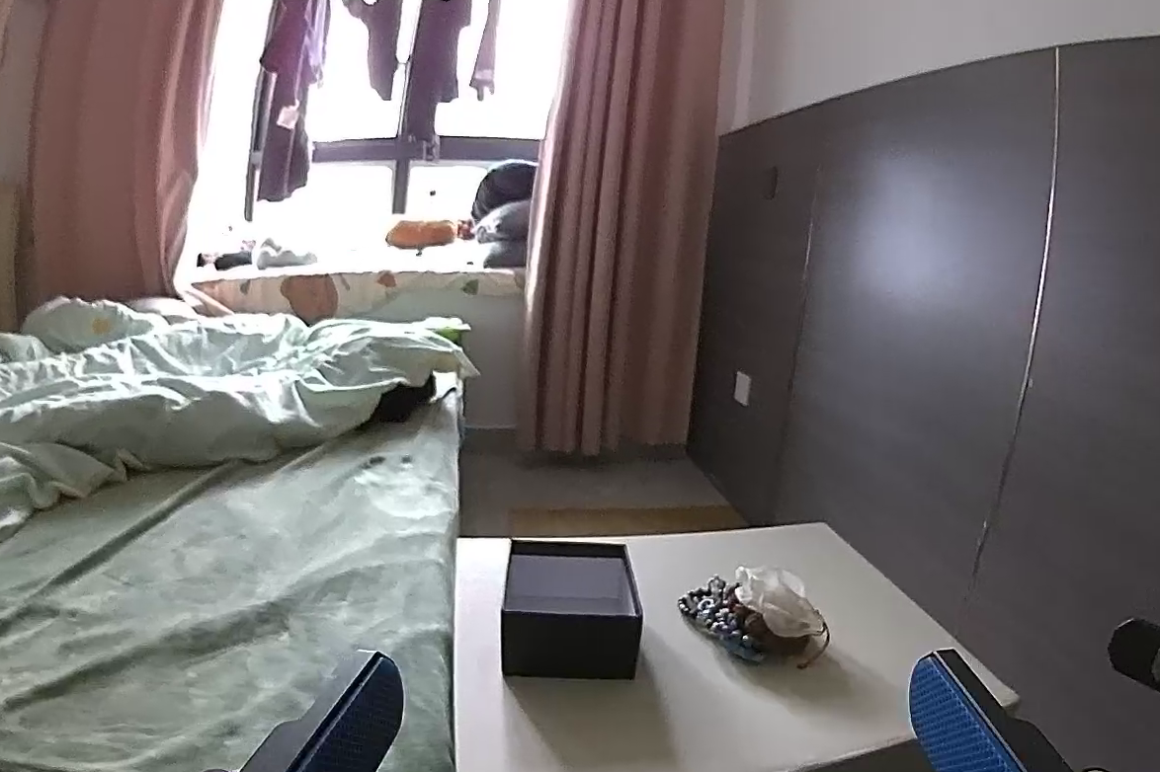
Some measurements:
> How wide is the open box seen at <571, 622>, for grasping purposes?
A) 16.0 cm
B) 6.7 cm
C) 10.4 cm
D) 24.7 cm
C
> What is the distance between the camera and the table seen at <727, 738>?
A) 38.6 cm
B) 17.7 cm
A
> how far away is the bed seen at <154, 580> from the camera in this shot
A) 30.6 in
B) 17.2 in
B
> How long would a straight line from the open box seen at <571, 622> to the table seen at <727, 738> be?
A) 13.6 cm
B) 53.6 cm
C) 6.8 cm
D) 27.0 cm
A
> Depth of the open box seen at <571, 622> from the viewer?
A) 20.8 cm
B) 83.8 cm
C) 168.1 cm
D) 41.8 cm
D
